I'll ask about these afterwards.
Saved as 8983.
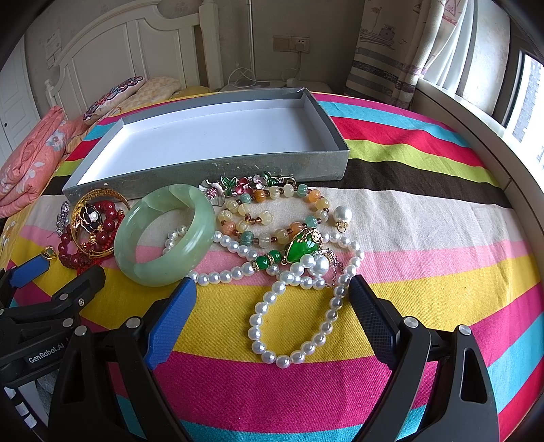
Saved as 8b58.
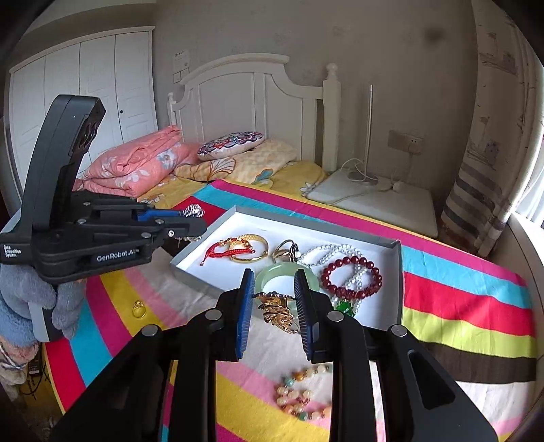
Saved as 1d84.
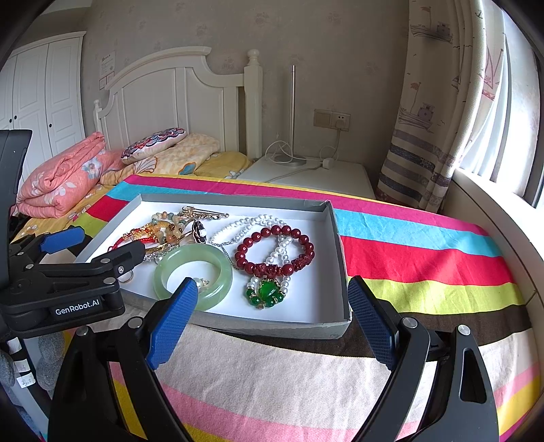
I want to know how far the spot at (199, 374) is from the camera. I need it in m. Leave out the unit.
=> 0.119
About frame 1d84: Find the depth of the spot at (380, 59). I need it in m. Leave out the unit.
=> 0.644
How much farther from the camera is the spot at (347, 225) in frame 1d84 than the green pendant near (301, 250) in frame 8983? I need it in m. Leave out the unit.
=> 0.155
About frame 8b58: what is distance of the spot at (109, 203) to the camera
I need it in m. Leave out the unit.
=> 0.146
